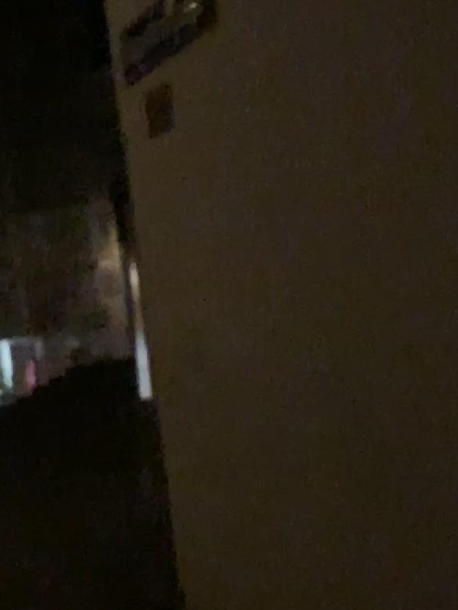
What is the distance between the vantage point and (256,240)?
4.14 m

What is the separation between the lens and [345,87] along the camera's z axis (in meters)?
3.51

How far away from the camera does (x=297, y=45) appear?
372 centimetres

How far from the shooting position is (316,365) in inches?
151

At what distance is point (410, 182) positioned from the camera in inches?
129

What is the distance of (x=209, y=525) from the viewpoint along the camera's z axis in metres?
4.79

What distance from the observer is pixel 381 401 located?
3530mm

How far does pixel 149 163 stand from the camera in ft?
16.0
